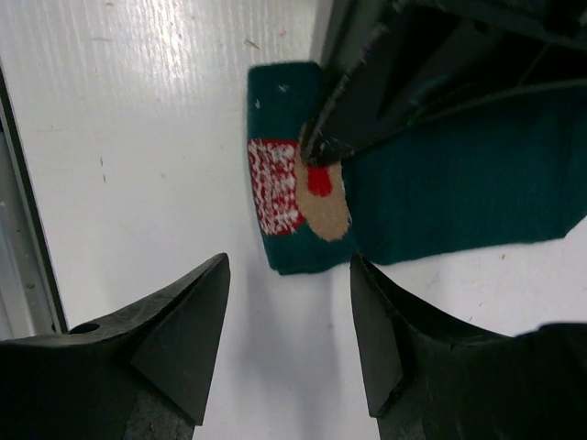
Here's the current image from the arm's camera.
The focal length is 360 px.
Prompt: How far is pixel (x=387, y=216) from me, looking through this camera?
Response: 18.3 cm.

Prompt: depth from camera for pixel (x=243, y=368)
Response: 19.9 cm.

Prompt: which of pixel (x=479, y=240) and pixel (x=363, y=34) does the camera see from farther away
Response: Pixel (x=479, y=240).

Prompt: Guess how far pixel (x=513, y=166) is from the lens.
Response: 18.4 cm.

